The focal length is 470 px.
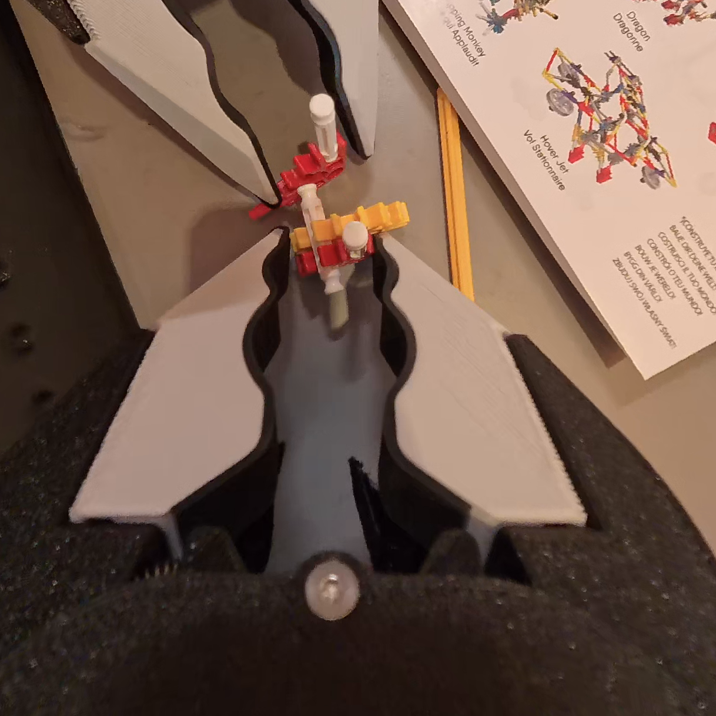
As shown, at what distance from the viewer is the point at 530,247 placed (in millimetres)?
158

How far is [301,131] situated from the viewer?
153mm

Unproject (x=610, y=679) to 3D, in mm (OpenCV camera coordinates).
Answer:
(24, 29, 52)

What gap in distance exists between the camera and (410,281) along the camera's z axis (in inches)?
4.28

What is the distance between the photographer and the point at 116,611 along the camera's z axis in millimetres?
53

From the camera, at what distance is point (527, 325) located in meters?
0.160

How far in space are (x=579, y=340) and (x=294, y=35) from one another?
144 mm

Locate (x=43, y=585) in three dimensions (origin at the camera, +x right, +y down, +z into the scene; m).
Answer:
(-0.037, 0.025, 0.058)

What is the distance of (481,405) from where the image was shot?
0.081 metres

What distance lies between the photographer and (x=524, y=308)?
0.523ft

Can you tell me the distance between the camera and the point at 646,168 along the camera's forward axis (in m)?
0.140

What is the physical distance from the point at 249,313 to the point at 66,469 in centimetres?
4.3

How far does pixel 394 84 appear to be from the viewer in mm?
153

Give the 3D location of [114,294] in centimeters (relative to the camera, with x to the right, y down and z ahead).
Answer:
(-8.2, -2.3, 15.3)
